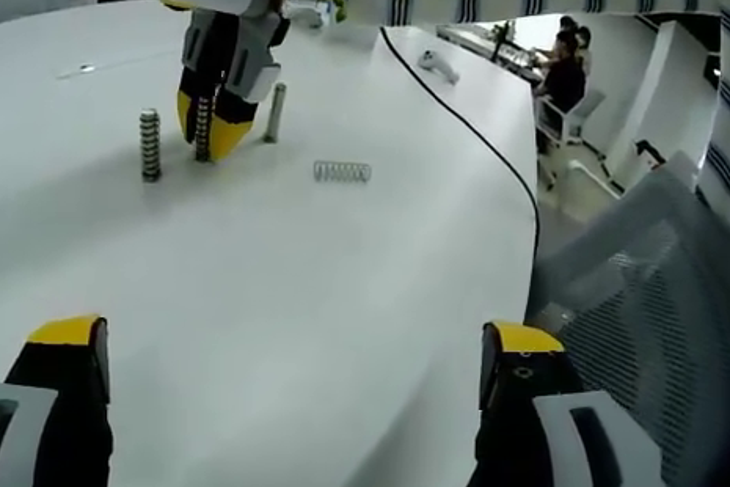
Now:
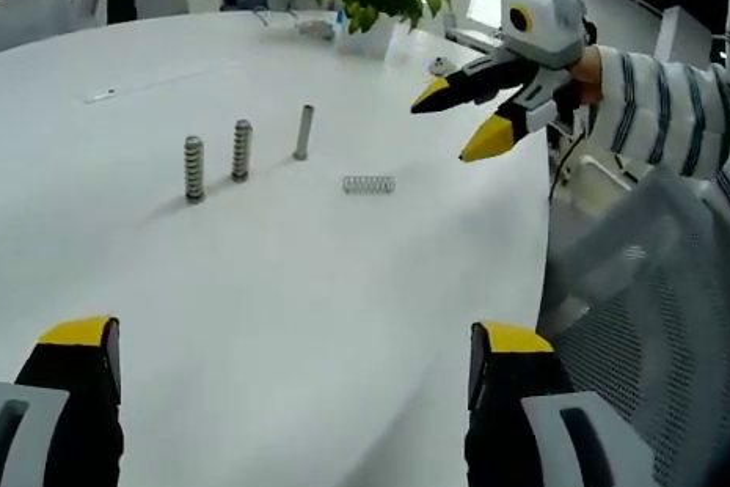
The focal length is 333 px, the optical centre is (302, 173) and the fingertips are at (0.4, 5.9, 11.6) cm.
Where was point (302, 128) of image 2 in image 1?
[273, 108]
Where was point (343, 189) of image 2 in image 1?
[313, 175]
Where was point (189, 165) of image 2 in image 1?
[145, 140]
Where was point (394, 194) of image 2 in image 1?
[369, 183]
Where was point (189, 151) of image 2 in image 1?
[144, 124]
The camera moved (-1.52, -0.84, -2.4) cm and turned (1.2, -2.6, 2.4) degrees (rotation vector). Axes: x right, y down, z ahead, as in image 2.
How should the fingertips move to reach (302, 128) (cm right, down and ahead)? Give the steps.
In image 1: (273, 108)
Lens distortion: small
Without the rotation = (273, 108) rotated by (-1.2, 2.6, -2.4) degrees = (286, 116)
Shift in x = 286 - 302 = -16 px
Pixels from centre = 286 - 302 = -16 px
Depth = (focal length * move right - pixels from centre * move ahead) / shift = (333 * (-1.52) - (-16) * (-2.4)) / (-16) = (-506.16 - 38.4) / (-16) = -544.56 / (-16) = 34.0 cm
Right of the camera = (x - centre x) * depth / focal length = (302 - 302) * 34.0 / 333 = 0.0 cm
Down from the camera = (y - centre y) * depth / focal length = (128 - 173) * 34.0 / 333 = -4.6 cm
Offset = (right, down, depth) - fingertips = (0.0, -4.6, 34.0) - (0.4, 5.9, 11.6) = (-0.4, -10.5, 22.4) cm
Would closing now pinch that exact spot? no
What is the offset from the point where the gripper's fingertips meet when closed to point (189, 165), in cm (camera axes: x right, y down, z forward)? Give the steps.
In image 1: (145, 140)
Lens distortion: too large to triangulate
Depth: about 24.9 cm
Right of the camera: about -8.8 cm
Down from the camera: about -0.6 cm
Offset = (right, down, depth) - fingertips = (-8.8, -0.6, 24.9) - (0.4, 5.9, 11.6) = (-9.2, -6.5, 13.3) cm
Would closing now pinch that exact spot? no
